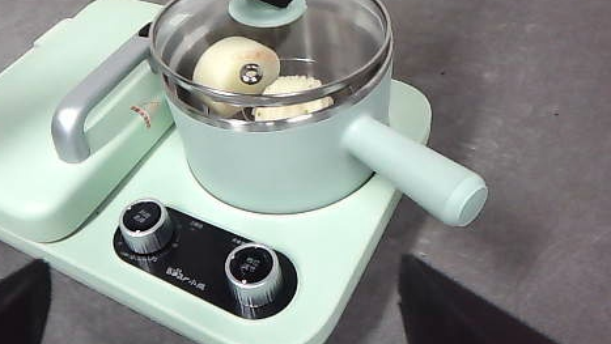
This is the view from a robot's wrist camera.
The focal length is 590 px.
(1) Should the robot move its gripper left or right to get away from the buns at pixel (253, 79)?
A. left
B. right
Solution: A
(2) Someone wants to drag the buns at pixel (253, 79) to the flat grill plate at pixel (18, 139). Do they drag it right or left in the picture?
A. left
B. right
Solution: A
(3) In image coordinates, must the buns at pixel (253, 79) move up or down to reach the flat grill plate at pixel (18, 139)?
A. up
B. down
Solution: B
